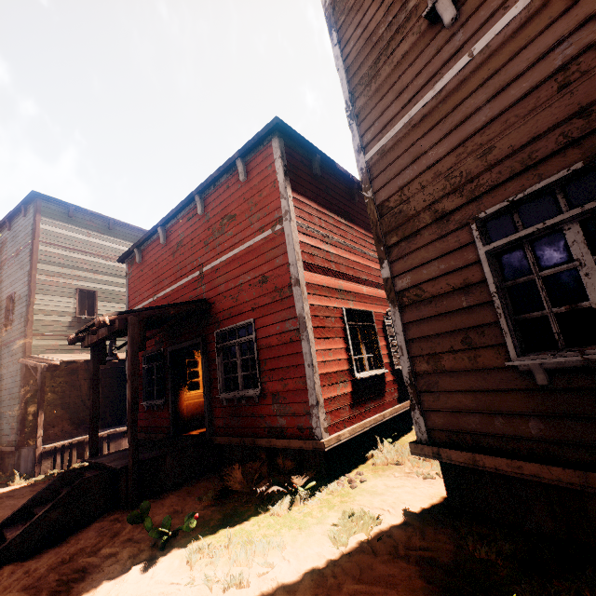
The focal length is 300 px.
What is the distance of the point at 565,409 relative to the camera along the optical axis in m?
2.46

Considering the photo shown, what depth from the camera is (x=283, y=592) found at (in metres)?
2.56

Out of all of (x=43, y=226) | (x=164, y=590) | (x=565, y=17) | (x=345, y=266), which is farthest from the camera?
(x=43, y=226)

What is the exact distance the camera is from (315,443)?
4.86m

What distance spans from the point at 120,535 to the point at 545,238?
10091 mm

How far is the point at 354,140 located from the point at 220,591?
5.75 metres

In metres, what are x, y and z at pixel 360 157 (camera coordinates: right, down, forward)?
(0.96, -2.14, 4.56)

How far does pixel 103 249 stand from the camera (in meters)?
14.9

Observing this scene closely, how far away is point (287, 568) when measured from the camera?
2912 millimetres

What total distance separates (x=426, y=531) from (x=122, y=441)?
40.5 ft

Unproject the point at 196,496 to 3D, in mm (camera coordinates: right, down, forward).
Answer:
(-1742, 3427, 5137)

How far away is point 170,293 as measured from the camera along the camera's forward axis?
8.70 m

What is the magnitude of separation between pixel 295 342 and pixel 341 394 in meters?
1.32

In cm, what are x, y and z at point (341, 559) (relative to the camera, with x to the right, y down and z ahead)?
(42, 255, 291)

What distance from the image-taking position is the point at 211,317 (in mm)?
7273

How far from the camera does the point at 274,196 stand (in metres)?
6.17

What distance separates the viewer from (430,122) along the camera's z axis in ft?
11.6

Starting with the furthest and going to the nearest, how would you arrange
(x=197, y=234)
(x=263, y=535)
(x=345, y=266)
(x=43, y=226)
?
1. (x=43, y=226)
2. (x=197, y=234)
3. (x=345, y=266)
4. (x=263, y=535)

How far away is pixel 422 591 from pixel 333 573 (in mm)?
792

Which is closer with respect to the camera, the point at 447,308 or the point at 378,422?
the point at 447,308

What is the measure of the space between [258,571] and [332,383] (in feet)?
9.74

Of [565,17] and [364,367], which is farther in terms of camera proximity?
[364,367]
